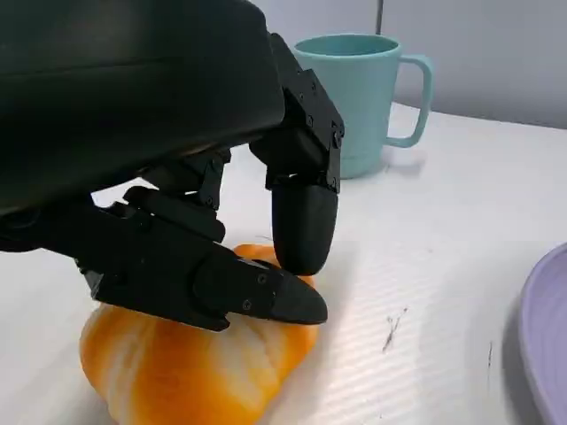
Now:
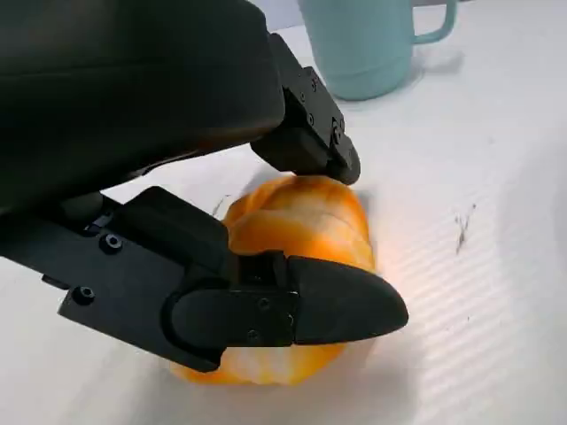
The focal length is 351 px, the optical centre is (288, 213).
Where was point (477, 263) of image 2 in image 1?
[398, 365]
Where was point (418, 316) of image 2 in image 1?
[339, 407]
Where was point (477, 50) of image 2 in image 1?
[436, 160]
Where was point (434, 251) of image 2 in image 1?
[364, 345]
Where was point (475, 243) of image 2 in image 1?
[399, 346]
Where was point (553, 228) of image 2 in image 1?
[463, 346]
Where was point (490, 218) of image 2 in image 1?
[416, 324]
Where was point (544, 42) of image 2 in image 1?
[488, 171]
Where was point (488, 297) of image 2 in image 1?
[401, 399]
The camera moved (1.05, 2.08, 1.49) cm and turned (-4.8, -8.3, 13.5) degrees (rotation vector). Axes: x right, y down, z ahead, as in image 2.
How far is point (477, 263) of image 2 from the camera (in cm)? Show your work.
Same point in image 1: (398, 365)
Lens distortion: small
With the camera's turn undone = (398, 365) rotated by (4.8, 8.3, -13.5) degrees = (483, 303)
Parallax in y = 303 - 263 = 40 px
Pixels from centre = 303 - 213 = 90 px
Depth = (focal length * move down - pixels from centre * move ahead) / parallax = (351 * 2.08 - 90 * 1.49) / 40 = (730.08 - 134.1) / 40 = 595.98 / 40 = 14.9 cm
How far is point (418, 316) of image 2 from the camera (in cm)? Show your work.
Same point in image 1: (339, 407)
Lens distortion: small
With the camera's turn undone = (339, 407) rotated by (4.8, 8.3, -13.5) degrees = (430, 354)
Parallax in y = 354 - 316 = 38 px
Pixels from centre = 354 - 213 = 141 px
Depth = (focal length * move down - pixels from centre * move ahead) / parallax = (351 * 2.08 - 141 * 1.49) / 38 = (730.08 - 210.09) / 38 = 519.99 / 38 = 13.7 cm
